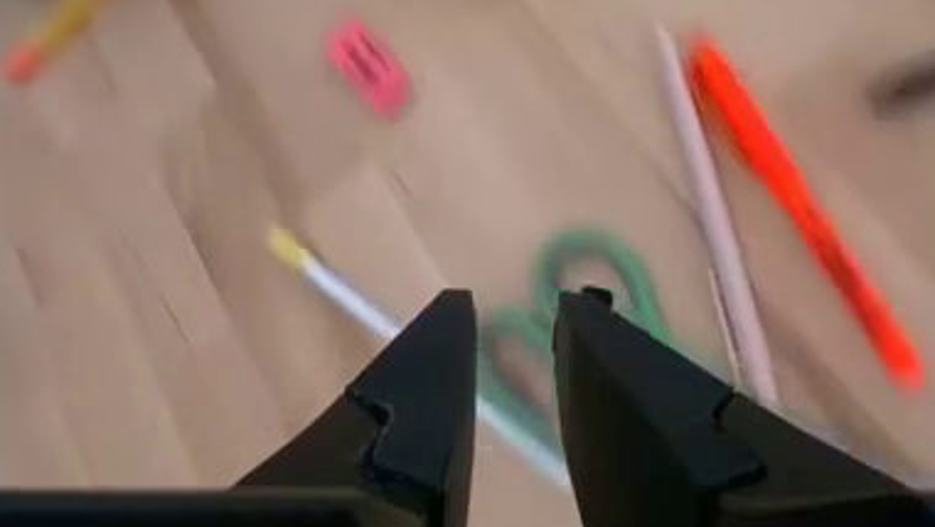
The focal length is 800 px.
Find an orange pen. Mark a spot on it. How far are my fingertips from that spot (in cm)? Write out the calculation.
Where the fingertips would meet: pixel (523, 323), depth ≈ 10.9 cm
Orange pen: pixel (729, 107), depth ≈ 29.0 cm
Forward = object depth − fingertip depth = 29.0 − 10.9 = 18.1 cm
Right of the fingertips ≈ 9.2 cm
Down from the fingertips ≈ -4.7 cm
Distance = √(forward² + right² + down²) = √(18.1² + 9.2² + (-4.7)²) = 20.8 cm
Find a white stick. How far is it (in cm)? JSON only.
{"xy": [739, 306], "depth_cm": 27.6}
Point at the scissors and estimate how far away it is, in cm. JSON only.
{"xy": [515, 326], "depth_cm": 30.3}
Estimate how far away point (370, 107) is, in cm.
35.3
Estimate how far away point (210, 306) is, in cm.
35.9
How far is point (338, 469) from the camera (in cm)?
6.0
